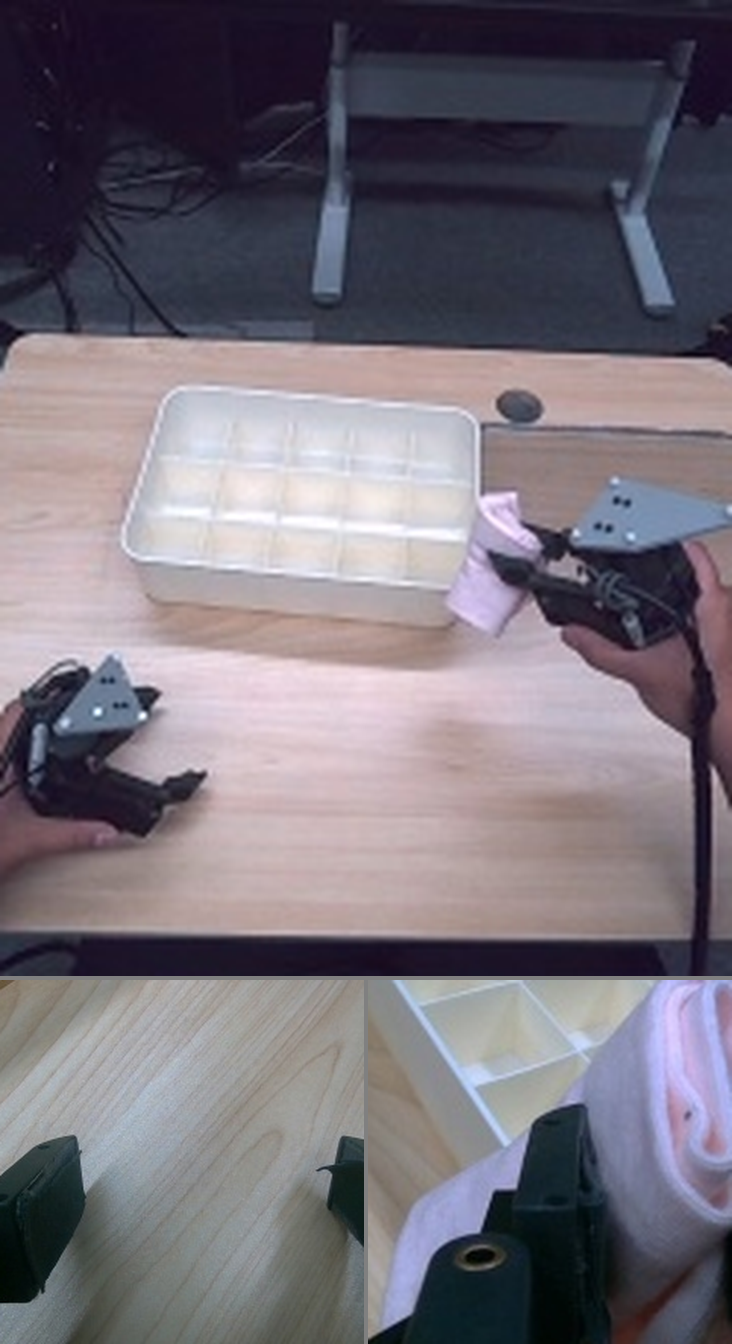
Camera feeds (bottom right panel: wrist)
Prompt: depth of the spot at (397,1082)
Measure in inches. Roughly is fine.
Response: 13 inches.

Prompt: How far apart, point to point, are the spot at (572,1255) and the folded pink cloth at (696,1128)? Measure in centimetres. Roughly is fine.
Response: 2 centimetres.

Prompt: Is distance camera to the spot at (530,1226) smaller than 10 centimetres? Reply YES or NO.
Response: YES.

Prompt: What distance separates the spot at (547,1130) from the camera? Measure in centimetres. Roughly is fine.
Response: 9 centimetres.

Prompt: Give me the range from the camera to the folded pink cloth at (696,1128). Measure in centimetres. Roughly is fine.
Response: 8 centimetres.

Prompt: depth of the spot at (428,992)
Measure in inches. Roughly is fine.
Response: 14 inches.

